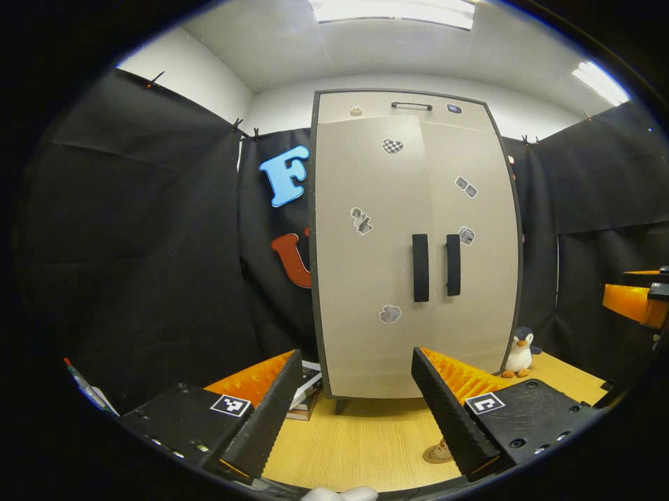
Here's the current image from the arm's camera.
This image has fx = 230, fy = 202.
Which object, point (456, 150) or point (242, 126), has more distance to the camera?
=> point (242, 126)
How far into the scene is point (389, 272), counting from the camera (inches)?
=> about 17.5 inches
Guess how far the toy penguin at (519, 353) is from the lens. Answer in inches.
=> about 19.8 inches
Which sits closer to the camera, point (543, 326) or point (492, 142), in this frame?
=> point (492, 142)
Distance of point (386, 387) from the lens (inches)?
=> about 17.7 inches
